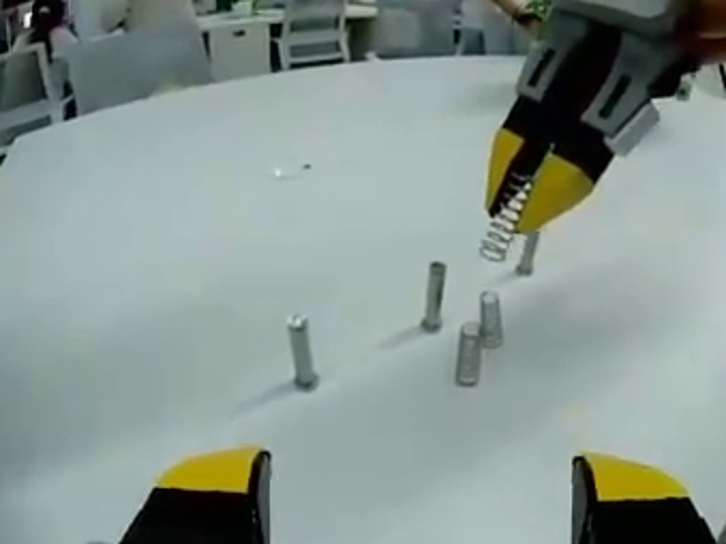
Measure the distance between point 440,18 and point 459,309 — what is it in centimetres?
337.3

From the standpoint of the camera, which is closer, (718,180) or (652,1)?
(652,1)

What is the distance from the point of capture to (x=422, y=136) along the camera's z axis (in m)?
0.694

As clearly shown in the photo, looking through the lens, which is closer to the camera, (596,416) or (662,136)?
(596,416)

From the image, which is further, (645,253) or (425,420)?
(645,253)

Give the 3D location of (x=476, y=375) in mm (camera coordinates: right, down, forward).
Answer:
(77, 72, 300)

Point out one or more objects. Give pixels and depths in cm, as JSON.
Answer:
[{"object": "pins", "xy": [303, 352], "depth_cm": 27.6}]

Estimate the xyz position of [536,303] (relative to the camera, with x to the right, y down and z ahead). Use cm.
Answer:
(14.7, 2.7, 36.5)

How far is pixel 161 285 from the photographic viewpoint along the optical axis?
386 millimetres

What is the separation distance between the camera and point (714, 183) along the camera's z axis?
23.63 inches

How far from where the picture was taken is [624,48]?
0.179 m

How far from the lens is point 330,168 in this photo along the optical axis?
0.585 m

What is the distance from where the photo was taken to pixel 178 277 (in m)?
0.395

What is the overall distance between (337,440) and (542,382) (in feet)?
0.485

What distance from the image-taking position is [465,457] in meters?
0.252

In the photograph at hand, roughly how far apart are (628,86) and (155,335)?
0.363 m

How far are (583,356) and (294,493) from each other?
0.757 feet

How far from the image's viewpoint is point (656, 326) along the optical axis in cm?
33.2
